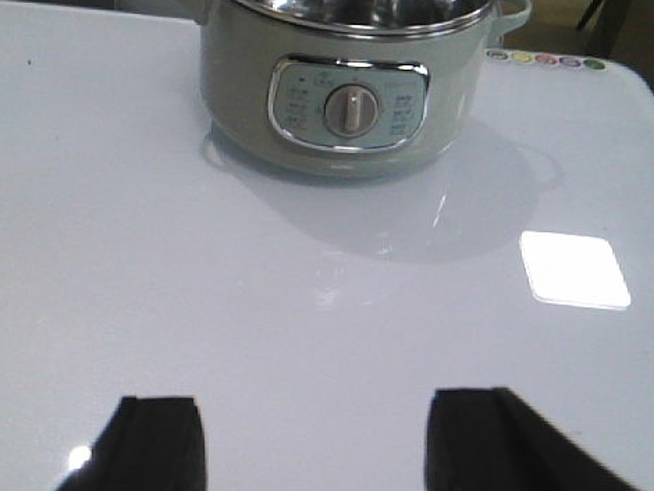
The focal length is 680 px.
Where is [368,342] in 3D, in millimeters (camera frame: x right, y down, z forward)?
(28, 66, 463)

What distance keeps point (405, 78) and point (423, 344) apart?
0.198 meters

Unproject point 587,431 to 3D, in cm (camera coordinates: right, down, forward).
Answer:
(16.1, 11.5, 43.2)

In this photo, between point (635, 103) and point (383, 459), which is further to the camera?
point (635, 103)

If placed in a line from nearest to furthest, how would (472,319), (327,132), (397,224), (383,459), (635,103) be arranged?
(383,459) → (472,319) → (327,132) → (397,224) → (635,103)

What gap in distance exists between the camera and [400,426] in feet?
1.362

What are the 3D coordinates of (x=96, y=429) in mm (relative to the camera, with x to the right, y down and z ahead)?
(-133, 106, 389)

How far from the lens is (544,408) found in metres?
0.441

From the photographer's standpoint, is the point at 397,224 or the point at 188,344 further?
the point at 397,224

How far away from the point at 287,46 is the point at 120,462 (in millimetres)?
449

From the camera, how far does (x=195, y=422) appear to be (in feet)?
0.347

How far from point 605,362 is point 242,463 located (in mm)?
259

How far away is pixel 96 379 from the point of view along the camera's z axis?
417 millimetres

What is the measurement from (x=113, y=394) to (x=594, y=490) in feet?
1.211

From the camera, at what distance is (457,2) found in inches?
21.83

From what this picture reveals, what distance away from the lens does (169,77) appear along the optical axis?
70.7 centimetres

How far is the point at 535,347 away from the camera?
48.0 centimetres

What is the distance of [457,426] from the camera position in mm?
103

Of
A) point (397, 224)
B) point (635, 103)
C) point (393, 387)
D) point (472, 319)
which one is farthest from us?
point (635, 103)

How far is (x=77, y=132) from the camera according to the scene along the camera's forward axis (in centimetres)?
61.4

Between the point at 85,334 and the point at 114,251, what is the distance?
3.24 inches

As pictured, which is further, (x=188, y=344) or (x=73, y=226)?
(x=73, y=226)

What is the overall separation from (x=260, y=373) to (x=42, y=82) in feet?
1.362
